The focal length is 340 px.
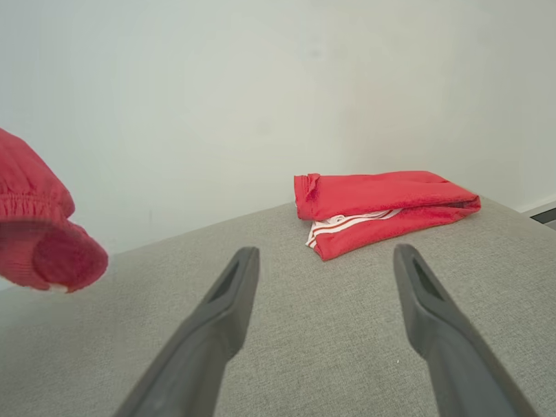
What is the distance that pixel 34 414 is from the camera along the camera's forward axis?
0.26 m

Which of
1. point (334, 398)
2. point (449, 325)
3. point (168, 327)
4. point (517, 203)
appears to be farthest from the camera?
point (517, 203)

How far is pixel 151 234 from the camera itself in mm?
685

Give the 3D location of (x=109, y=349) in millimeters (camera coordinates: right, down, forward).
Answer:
(-143, 121, 298)

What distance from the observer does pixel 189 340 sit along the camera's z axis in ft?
0.24

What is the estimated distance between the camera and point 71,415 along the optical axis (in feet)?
0.81

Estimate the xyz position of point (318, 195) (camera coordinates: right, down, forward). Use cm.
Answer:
(5.2, -1.8, 42.4)

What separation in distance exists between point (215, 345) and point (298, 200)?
0.37 m

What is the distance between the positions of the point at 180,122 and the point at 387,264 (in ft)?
1.52

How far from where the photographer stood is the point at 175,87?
0.61 meters

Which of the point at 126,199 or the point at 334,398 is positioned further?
the point at 126,199

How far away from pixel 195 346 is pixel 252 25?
0.62 metres

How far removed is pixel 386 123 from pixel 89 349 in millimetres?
603

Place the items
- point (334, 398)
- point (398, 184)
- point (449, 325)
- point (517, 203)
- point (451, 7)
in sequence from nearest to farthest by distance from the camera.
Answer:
point (449, 325), point (334, 398), point (398, 184), point (451, 7), point (517, 203)

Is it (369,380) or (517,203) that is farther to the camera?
(517,203)

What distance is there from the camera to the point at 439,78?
65.0cm

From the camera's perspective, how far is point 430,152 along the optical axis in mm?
698

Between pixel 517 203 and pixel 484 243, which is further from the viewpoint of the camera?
pixel 517 203

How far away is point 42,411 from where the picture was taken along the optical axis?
257 millimetres

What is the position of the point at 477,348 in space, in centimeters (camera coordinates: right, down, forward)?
(4.2, 2.9, 6.1)

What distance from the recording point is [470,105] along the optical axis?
673mm

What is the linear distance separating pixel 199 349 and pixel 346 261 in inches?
10.73

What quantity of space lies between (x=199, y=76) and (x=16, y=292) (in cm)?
41.0
